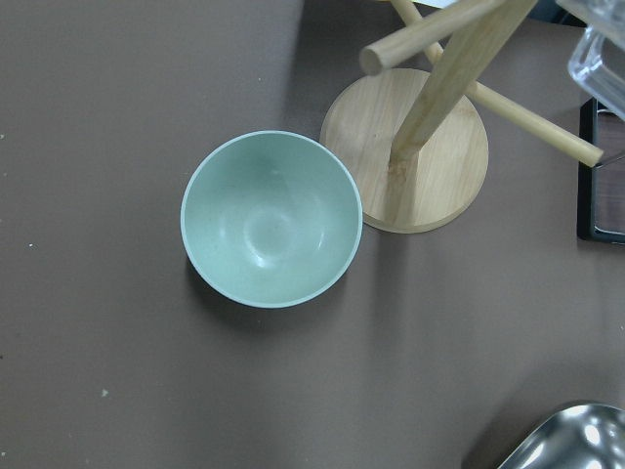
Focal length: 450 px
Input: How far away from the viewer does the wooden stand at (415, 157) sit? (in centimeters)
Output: I'd say 39.4 cm.
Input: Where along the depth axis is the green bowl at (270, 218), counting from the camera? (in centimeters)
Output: The camera is 38.1 cm from the green bowl at (270, 218).
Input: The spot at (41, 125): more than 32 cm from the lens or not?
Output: yes
